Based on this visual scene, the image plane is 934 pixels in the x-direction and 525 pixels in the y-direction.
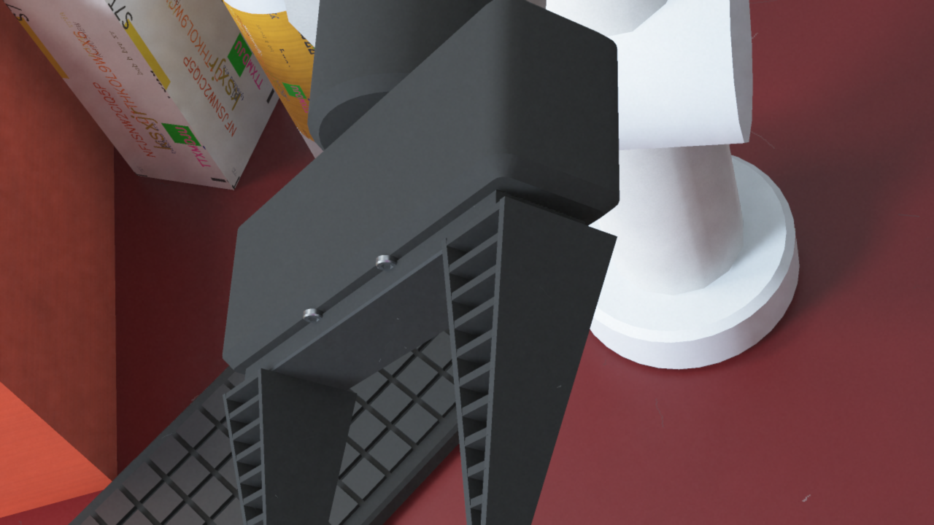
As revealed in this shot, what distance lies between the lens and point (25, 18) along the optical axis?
0.763 meters

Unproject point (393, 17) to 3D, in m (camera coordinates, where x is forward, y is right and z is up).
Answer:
(0.333, -0.017, 0.057)

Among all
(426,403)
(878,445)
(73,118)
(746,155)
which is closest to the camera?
(878,445)

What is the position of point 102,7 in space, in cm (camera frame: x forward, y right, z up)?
(72.8, -18.5, 12.9)

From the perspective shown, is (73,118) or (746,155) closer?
(746,155)

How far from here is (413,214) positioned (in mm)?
295

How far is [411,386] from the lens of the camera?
2.392 ft

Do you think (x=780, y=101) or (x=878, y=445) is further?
(x=780, y=101)

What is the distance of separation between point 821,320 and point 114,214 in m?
0.426

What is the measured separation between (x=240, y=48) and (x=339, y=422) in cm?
52.1

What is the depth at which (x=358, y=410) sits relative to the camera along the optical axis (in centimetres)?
73.1

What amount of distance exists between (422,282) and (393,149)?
3.0 centimetres

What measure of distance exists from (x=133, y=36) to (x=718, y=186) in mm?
315

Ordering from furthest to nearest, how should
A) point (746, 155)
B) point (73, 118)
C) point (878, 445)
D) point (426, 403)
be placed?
point (73, 118), point (746, 155), point (426, 403), point (878, 445)

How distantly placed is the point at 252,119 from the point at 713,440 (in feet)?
1.140

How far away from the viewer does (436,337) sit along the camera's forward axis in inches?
29.19

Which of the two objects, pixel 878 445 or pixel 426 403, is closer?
pixel 878 445

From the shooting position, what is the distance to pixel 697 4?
21.49 inches

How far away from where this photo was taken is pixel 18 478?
0.743 m

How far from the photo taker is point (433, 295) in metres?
0.308

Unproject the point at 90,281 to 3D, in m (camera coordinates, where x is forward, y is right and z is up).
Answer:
(0.807, -0.211, -0.011)

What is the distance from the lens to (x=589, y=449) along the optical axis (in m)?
0.703

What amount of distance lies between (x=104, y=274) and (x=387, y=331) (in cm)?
53.9
